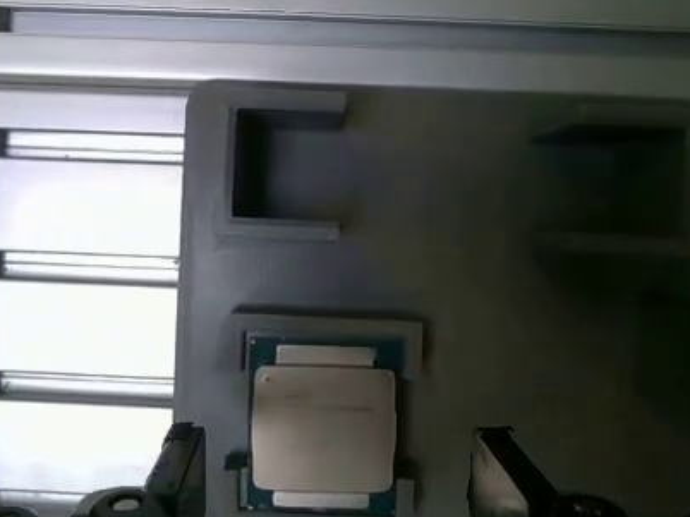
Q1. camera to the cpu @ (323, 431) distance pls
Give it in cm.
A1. ~20.0 cm

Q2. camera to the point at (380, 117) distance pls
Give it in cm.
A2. ~21.1 cm

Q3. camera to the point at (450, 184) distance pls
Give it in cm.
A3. ~21.3 cm

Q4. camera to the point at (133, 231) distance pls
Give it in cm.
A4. ~21.3 cm

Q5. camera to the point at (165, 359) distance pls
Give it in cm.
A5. ~21.7 cm

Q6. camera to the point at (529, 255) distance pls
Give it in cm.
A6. ~21.6 cm

